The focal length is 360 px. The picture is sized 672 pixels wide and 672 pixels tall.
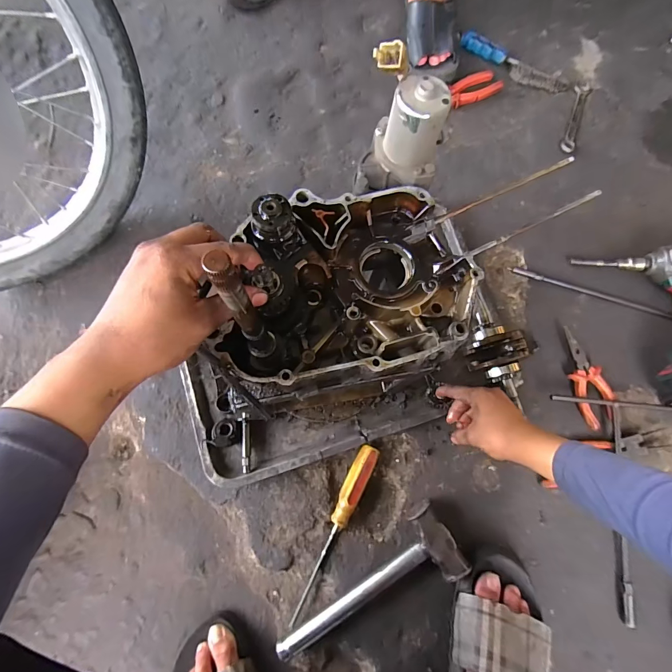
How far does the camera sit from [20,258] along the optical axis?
541mm

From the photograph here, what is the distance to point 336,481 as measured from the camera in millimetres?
532

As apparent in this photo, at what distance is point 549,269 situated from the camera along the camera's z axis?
62.4 cm

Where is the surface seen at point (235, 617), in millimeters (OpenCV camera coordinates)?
(-136, 383, 482)

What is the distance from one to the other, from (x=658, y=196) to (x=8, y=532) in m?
0.956

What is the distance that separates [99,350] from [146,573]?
44.9 cm

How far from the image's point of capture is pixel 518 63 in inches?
28.25

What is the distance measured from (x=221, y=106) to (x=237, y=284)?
2.273ft

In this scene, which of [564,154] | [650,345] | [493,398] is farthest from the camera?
[564,154]

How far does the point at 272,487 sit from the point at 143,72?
819 mm

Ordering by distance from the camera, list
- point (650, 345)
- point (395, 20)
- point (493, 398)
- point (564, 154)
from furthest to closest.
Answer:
point (395, 20), point (564, 154), point (650, 345), point (493, 398)

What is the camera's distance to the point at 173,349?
24.1cm

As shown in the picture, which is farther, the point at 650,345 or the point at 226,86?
the point at 226,86

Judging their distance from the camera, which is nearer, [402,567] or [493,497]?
[402,567]

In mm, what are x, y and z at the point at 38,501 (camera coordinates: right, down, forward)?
(-162, 90, 193)

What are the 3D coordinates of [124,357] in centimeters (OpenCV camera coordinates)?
(-13.0, 1.3, 21.8)

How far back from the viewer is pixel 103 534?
1.667 feet

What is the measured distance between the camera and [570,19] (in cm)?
78.5

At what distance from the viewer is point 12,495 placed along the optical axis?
18.2 cm

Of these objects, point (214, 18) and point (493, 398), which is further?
point (214, 18)

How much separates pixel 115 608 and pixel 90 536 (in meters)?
0.102

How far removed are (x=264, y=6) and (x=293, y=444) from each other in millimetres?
901

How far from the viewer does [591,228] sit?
0.633m
